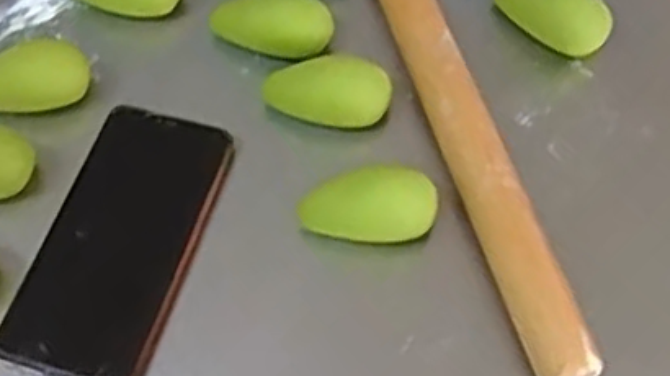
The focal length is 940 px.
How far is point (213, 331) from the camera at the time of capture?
0.471m

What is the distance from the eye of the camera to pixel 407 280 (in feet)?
1.602

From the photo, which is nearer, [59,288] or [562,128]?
[59,288]

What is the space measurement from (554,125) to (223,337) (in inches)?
8.88

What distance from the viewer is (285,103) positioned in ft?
1.736

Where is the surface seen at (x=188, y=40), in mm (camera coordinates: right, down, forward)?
(-91, -92, 579)

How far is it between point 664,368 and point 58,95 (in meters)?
0.358

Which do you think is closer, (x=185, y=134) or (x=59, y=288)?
(x=59, y=288)

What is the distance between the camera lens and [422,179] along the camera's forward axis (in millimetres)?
494

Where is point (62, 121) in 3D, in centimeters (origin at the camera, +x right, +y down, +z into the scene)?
(-15.8, -3.8, 54.1)

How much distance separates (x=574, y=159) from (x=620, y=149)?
1.06 inches

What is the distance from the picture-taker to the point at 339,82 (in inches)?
20.31

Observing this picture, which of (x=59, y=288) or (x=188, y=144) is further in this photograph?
(x=188, y=144)

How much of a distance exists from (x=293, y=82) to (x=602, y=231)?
0.611 feet

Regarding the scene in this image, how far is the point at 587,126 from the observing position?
1.781ft

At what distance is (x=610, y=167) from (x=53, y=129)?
0.318 m

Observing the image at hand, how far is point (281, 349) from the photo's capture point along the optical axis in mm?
468

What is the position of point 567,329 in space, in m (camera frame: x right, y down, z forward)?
(0.109, 0.066, 0.445)

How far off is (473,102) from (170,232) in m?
0.177

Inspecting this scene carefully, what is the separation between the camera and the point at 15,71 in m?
0.525

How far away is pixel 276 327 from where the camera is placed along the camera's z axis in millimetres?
474
